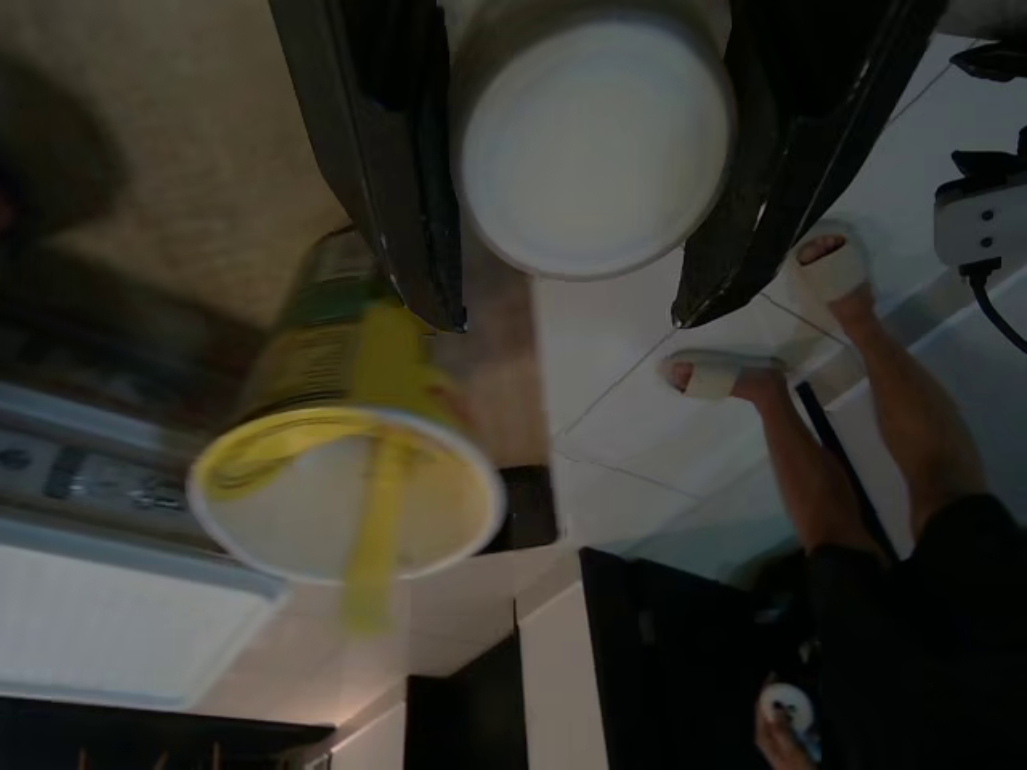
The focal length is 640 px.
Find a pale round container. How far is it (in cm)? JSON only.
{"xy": [594, 108], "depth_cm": 7.0}
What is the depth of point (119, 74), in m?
0.190
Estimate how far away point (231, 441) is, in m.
0.184
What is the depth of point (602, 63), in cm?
6.6
